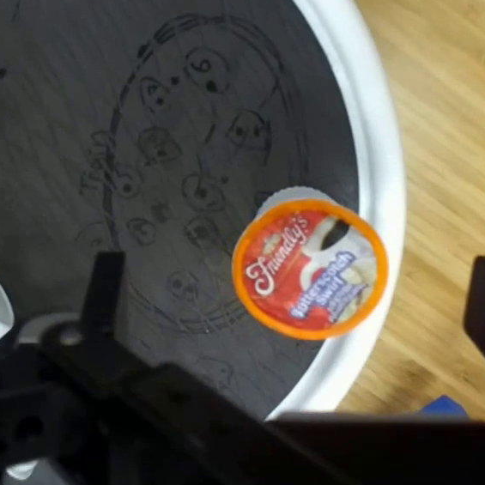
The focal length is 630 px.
Seen from the camera, the butterscotch cup at (x=310, y=269) lies at a depth of 20.6 centimetres.
The span of the butterscotch cup at (x=310, y=269) from edge to edge is 5.0 centimetres.
